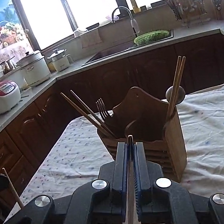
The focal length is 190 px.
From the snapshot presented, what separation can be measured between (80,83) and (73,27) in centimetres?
88.6

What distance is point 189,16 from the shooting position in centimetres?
128.0

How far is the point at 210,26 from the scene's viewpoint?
3.490ft

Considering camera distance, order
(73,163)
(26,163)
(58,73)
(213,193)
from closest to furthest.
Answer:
(213,193), (73,163), (26,163), (58,73)

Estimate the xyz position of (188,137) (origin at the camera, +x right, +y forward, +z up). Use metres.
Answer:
(0.180, 0.407, -0.061)

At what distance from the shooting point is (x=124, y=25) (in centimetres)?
161.8

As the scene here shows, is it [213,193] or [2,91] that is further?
[2,91]

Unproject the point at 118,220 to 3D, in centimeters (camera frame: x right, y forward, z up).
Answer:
(0.2, 6.7, -4.5)

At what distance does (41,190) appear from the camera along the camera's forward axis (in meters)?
0.450

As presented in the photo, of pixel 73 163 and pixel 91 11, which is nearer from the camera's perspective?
pixel 73 163

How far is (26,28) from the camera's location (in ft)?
6.628

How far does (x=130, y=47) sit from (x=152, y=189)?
1.463 metres

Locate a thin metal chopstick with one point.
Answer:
(130, 217)

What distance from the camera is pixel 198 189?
0.284 metres

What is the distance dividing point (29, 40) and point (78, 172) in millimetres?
2172

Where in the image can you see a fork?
(102,108)

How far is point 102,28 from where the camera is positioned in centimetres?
169.9

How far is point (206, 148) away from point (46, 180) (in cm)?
42.4

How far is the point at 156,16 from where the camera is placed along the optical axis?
1474 millimetres
